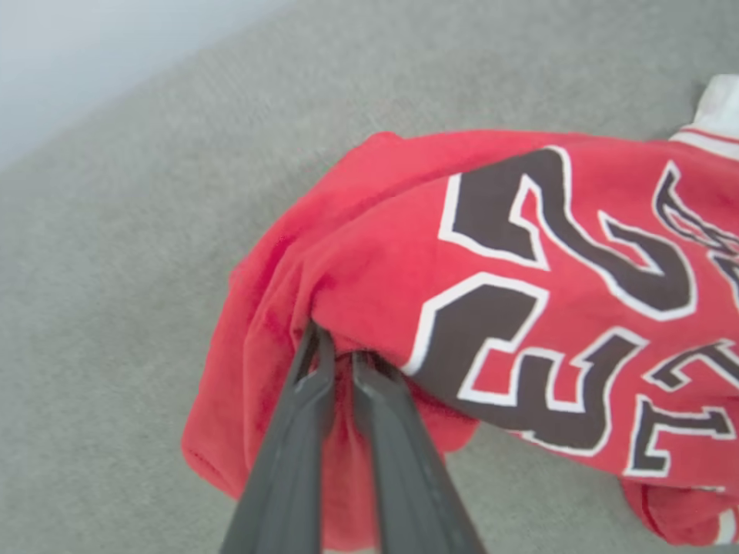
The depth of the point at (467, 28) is 27.7 cm.
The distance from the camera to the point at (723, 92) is 24.0 cm.
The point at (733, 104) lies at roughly 23.2 cm from the camera.
